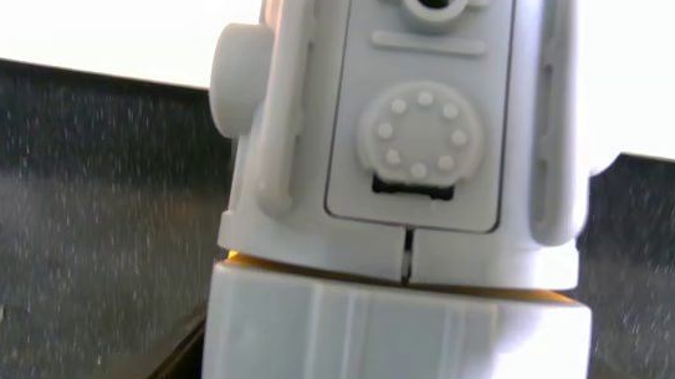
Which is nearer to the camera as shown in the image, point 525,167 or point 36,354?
point 525,167

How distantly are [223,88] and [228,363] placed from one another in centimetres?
4.5

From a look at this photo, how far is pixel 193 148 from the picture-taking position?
25.4 cm

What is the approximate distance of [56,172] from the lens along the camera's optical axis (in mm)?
244

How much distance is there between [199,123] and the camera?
0.856 feet

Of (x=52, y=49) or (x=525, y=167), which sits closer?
(x=525, y=167)

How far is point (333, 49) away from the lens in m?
0.069

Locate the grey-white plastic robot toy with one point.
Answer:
[402, 163]

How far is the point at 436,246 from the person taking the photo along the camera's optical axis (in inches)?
2.52

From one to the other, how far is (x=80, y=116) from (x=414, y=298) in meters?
0.275

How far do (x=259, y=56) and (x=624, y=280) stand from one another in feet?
0.822

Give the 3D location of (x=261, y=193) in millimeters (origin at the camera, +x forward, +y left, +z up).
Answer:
(64, 12, -1)

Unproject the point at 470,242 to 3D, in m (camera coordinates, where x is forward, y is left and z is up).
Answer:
(0.064, -0.021, -0.009)

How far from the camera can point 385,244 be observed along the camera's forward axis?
65 mm

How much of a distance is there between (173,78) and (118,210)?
0.109 meters

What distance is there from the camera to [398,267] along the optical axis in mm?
64

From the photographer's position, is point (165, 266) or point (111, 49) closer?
point (111, 49)

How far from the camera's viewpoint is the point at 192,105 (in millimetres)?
266
